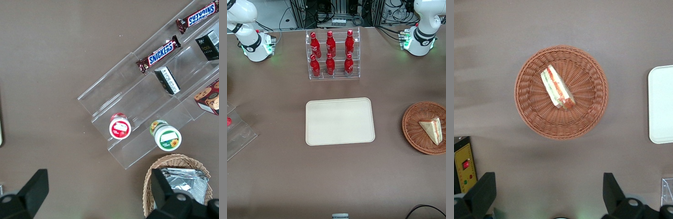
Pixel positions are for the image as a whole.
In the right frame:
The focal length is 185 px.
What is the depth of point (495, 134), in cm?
66.4
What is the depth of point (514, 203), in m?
0.72
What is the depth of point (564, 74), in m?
0.60
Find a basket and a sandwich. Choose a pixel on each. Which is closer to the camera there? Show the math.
Basket: at (594, 109), depth ~ 60.3 cm
Sandwich: at (557, 87), depth ~ 51.8 cm
Compare the depths: 51.8 < 60.3
Answer: sandwich
